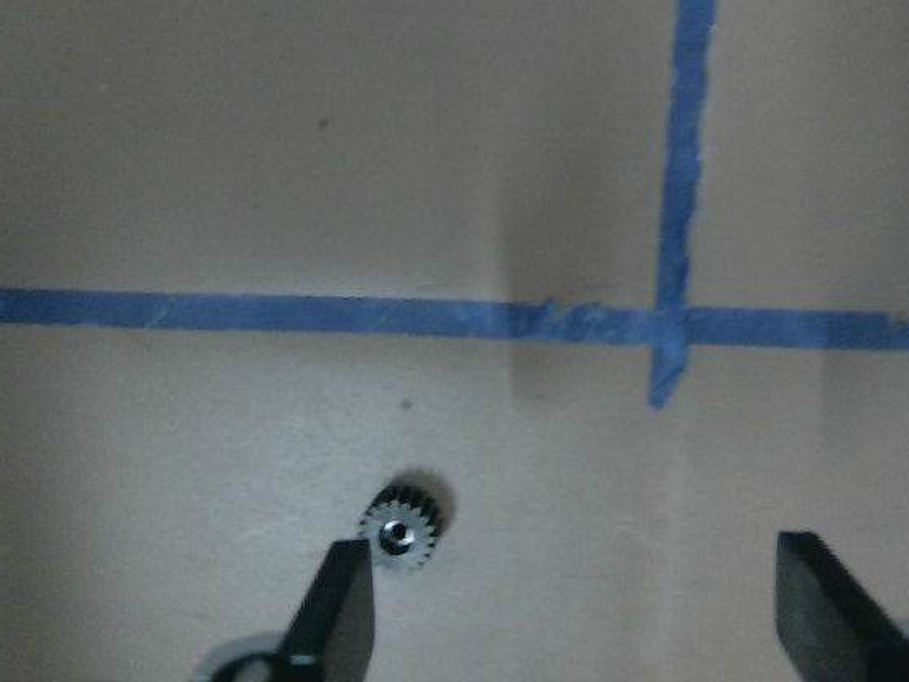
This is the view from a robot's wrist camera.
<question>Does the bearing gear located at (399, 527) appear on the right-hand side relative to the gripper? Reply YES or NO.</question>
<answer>NO.</answer>
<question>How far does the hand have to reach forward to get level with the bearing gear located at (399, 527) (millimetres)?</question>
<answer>The bearing gear located at (399, 527) is 52 mm ahead.</answer>
